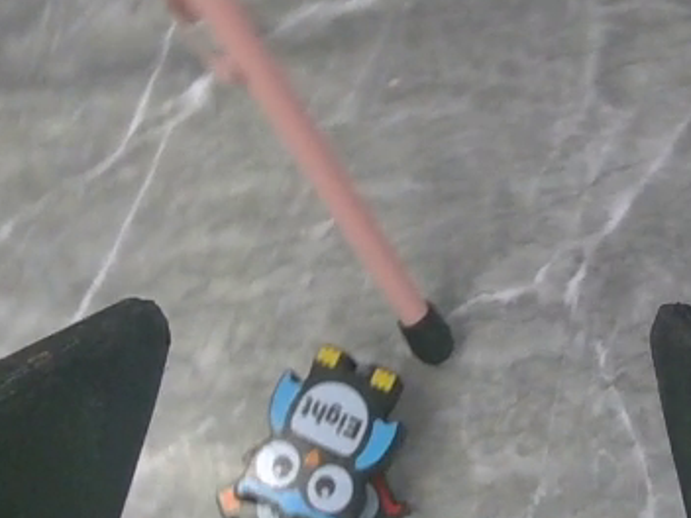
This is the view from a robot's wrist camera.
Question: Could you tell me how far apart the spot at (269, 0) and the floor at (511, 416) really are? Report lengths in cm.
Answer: about 25 centimeters

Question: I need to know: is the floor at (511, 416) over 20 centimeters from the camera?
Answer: yes

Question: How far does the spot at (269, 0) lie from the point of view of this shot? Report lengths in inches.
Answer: about 18 inches

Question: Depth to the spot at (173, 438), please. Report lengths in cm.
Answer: about 39 centimeters

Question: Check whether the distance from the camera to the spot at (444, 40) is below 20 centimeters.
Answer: no

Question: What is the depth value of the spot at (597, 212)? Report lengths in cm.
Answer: about 39 centimeters

